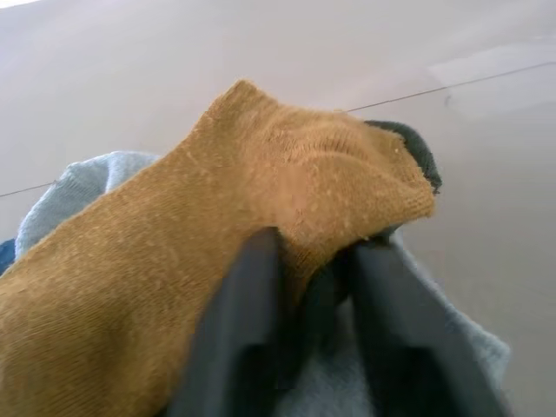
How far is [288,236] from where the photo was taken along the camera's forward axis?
0.085 meters

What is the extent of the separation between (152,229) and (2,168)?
0.218m

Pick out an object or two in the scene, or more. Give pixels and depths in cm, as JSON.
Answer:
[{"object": "mustard yellow sock", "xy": [216, 226], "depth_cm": 10.2}]

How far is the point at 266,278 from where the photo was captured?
0.068m

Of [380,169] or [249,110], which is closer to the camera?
[380,169]

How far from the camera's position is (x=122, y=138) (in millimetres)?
237

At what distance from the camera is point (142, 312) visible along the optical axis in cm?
8.6

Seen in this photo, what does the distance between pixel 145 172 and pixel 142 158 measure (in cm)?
2.9

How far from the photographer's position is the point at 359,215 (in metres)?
0.079

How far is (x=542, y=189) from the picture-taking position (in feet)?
0.484

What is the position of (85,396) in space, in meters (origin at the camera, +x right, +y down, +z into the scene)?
(-0.044, 0.043, 0.077)

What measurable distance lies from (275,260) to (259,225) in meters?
0.026

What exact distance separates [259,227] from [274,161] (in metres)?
0.023

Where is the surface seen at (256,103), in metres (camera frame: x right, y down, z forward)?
(-0.008, -0.039, 0.126)

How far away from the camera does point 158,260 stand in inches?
3.65

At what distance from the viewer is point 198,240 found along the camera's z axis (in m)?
0.099

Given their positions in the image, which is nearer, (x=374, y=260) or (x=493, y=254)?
(x=374, y=260)

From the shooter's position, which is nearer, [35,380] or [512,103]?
[35,380]
